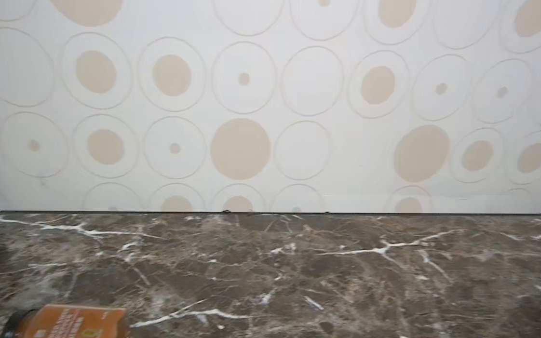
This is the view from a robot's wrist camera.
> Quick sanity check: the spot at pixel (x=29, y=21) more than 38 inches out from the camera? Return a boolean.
false
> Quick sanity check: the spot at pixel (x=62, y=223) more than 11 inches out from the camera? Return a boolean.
true
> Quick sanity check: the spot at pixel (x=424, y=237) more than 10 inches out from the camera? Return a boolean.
true
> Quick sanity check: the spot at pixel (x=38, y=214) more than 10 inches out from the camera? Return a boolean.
true
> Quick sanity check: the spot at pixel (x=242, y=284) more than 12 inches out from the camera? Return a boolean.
true
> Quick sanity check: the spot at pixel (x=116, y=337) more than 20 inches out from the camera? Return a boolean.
false
